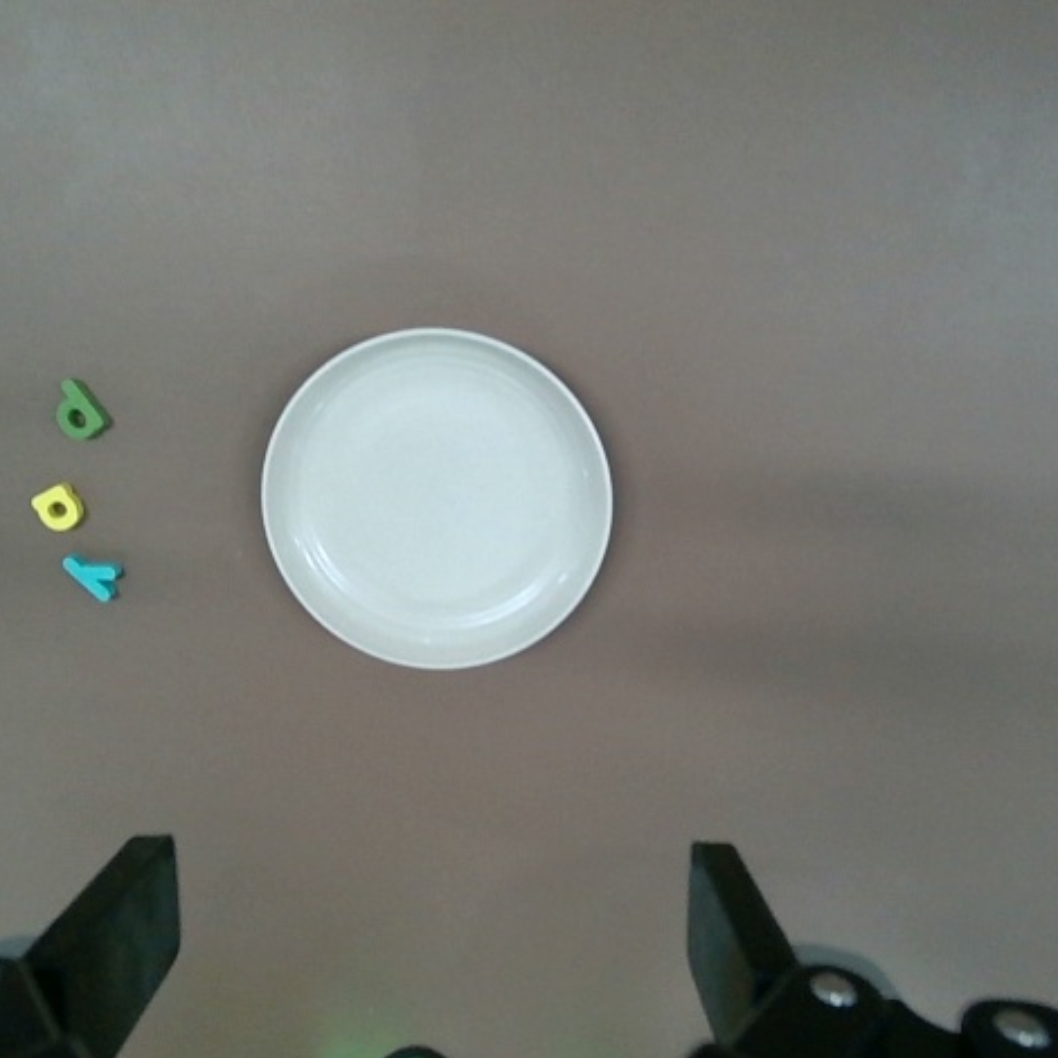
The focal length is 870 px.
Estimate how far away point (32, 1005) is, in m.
0.105
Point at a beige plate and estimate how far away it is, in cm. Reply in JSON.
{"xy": [437, 498], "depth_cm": 51.3}
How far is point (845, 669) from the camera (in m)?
0.540
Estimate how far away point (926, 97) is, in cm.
44.5
